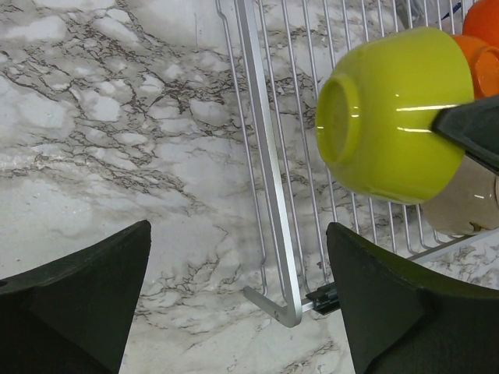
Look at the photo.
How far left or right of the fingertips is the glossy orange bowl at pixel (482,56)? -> Approximately 23.6 centimetres right.
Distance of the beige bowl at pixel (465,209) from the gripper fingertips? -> About 28.2 centimetres from the beige bowl at pixel (465,209).
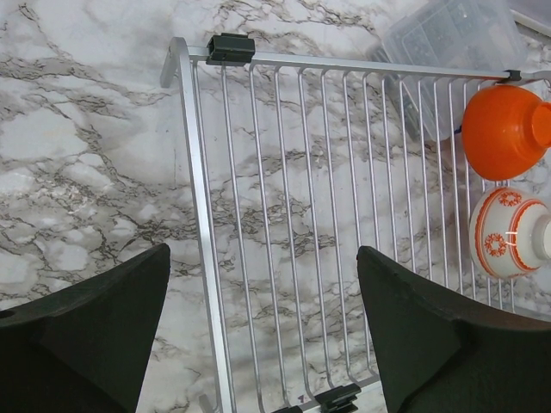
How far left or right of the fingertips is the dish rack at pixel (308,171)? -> Approximately 3.8 centimetres right.
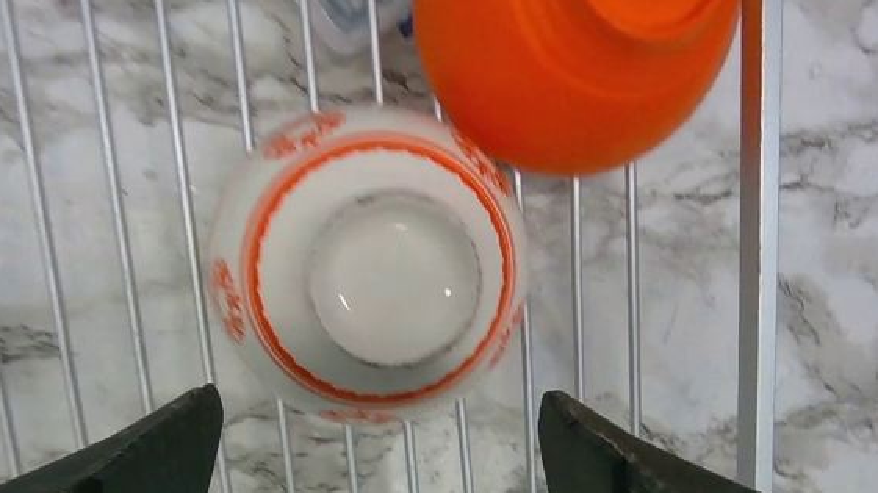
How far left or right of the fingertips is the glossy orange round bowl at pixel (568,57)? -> Approximately 5.4 centimetres right.
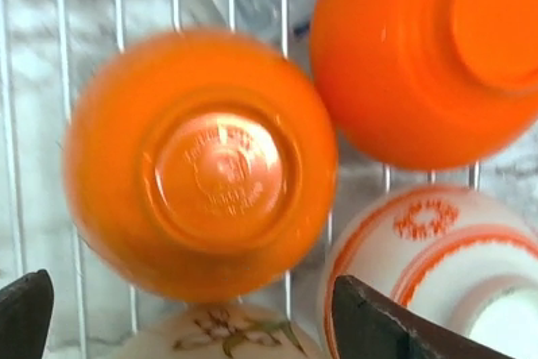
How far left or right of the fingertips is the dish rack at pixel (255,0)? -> Approximately 2.9 centimetres right.
